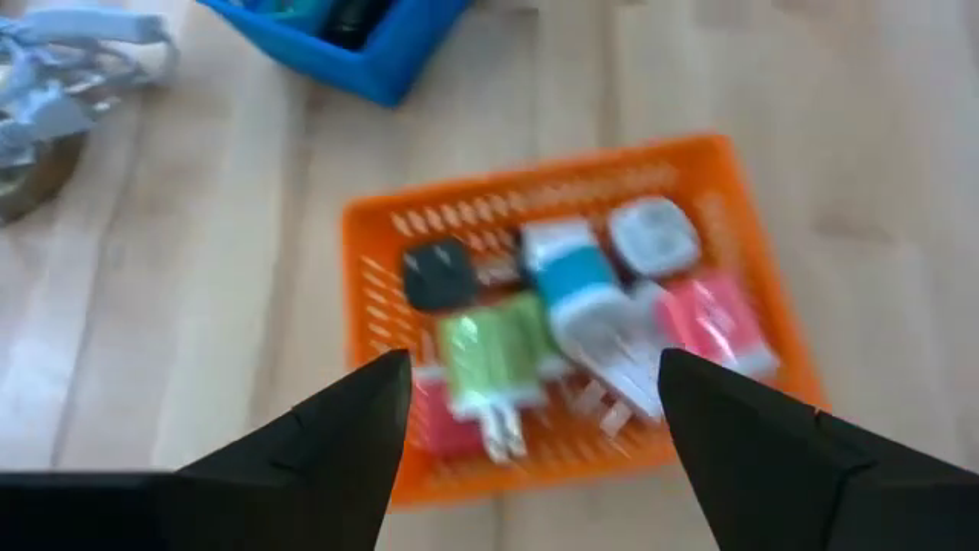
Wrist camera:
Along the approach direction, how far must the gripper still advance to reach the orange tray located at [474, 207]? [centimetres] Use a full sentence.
To be level with the orange tray located at [474, 207], the gripper must still advance 10.2cm.

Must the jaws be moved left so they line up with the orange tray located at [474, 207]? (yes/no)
yes

